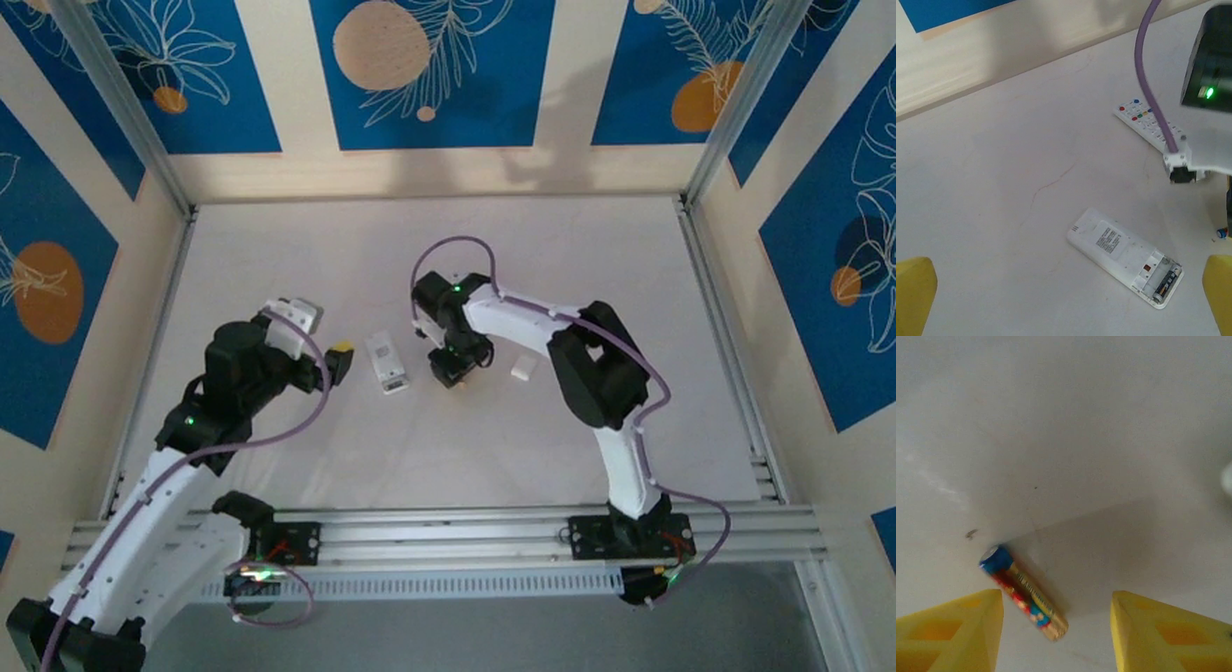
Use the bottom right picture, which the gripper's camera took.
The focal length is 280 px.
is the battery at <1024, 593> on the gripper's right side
nope
